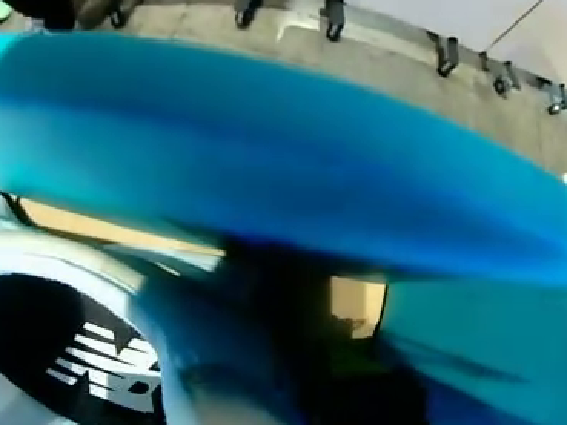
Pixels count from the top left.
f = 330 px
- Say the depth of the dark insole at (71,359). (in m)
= 0.095
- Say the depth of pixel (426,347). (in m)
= 0.107
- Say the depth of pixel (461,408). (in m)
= 0.075
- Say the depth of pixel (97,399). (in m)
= 0.093
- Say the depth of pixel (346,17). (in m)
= 1.137
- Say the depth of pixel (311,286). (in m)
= 0.153
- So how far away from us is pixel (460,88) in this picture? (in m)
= 1.159
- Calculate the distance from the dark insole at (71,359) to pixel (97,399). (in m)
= 0.018
